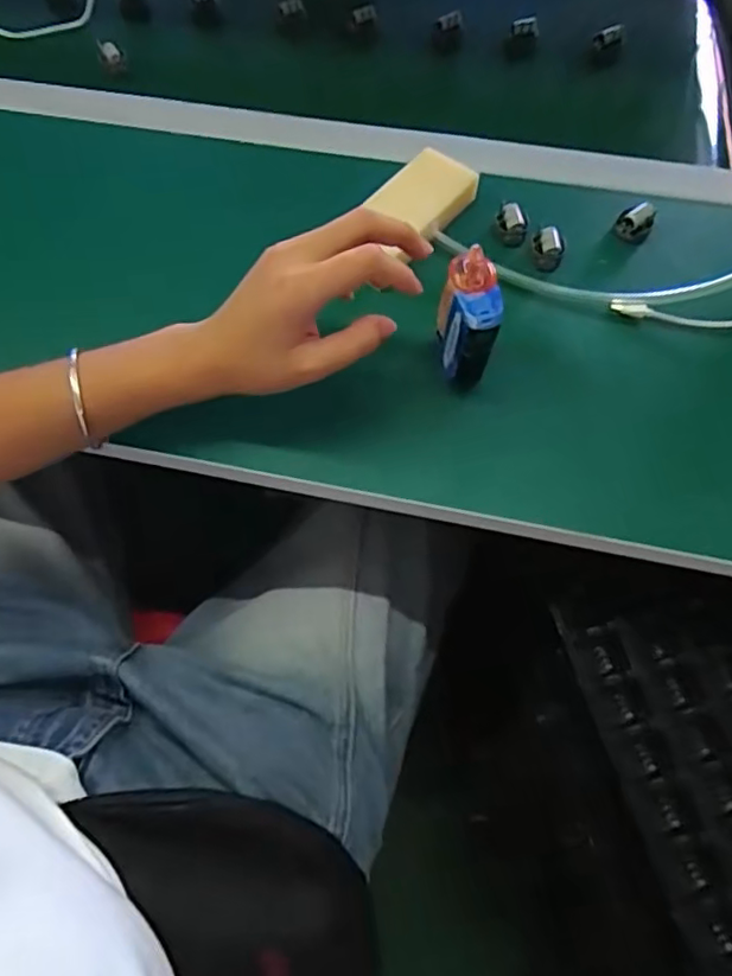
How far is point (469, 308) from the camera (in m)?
0.42
